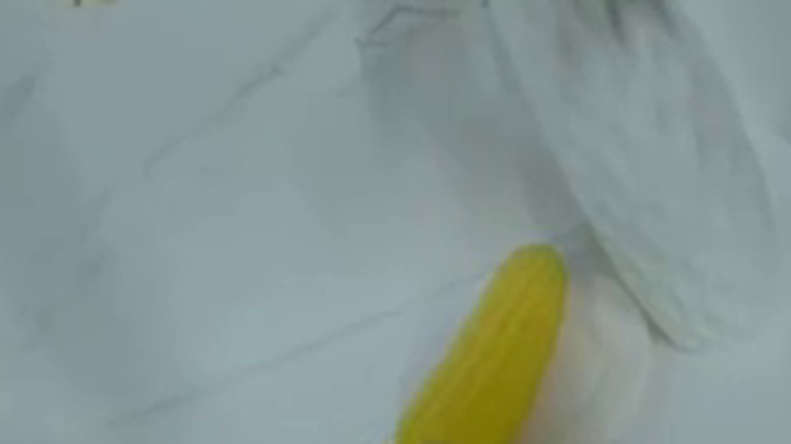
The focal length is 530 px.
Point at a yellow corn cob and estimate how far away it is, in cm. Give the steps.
Pixel: (488, 351)
Endpoints: (448, 342), (536, 400)
Span in the image = √((536 - 448)² + (400 - 342)²) = 105 px
Physical span ≈ 5.7 cm
Depth = focal length · physical span / span in the image = 530 · 5.7 / 105 = 28.8 cm
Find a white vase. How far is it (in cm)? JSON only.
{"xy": [635, 141], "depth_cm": 17.1}
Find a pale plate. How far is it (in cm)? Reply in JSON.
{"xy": [628, 389], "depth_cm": 24.7}
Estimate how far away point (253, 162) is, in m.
0.37
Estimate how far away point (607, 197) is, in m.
0.19
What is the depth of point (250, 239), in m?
0.41
